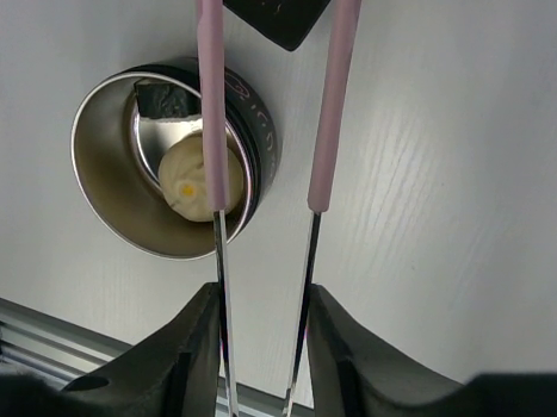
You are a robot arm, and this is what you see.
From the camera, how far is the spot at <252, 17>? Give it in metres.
0.263
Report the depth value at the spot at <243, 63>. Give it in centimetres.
29.9
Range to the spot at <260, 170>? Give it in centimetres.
27.0
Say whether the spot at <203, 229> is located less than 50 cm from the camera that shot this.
Yes.
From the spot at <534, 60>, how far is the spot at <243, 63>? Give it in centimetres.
16.6
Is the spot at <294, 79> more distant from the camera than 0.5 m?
No.
